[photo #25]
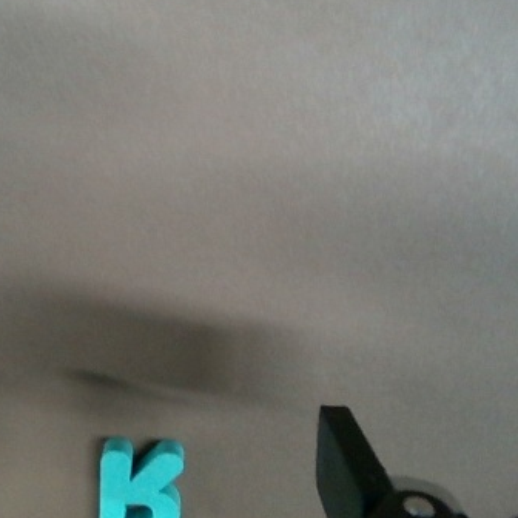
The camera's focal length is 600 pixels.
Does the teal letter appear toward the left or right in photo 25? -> Left
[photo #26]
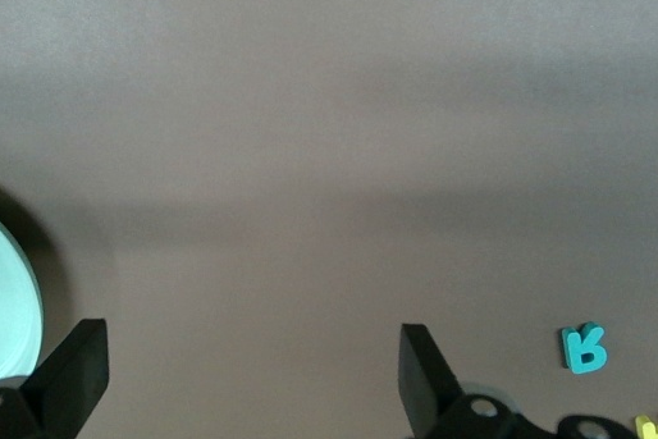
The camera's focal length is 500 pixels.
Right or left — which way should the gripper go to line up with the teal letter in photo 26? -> Right
